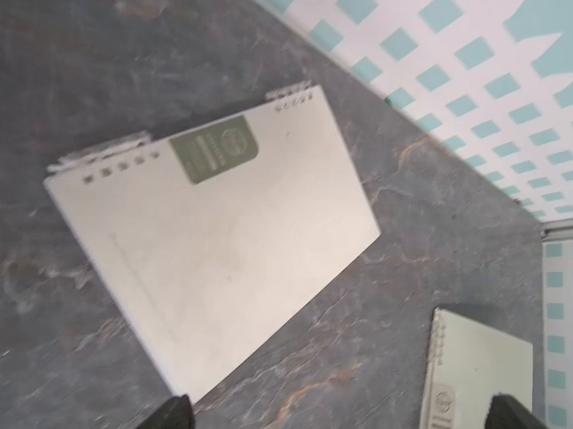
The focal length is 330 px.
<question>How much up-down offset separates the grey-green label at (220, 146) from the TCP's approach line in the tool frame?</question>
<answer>33 mm up</answer>
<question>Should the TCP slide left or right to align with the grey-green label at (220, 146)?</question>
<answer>left</answer>
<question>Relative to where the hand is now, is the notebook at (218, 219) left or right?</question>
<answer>left</answer>
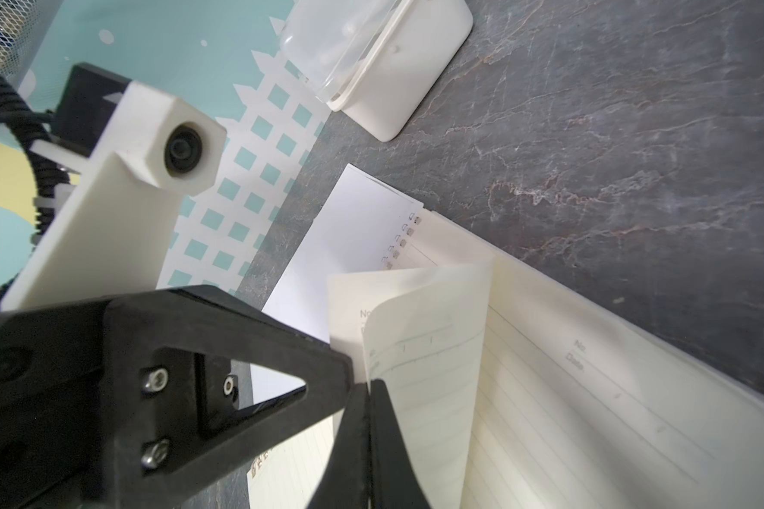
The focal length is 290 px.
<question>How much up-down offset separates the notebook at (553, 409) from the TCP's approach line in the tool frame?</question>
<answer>26 mm down</answer>
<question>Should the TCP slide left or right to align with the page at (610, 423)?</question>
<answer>right</answer>
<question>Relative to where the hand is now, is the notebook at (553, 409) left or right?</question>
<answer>right</answer>
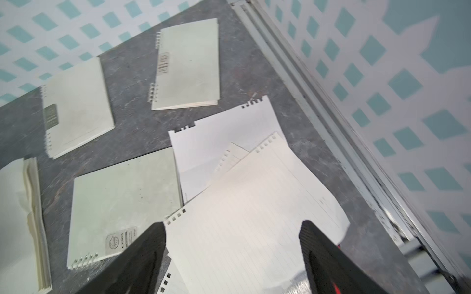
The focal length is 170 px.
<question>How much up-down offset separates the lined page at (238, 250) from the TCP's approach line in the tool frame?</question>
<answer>156 mm down</answer>
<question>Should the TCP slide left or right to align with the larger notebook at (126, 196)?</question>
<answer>left</answer>
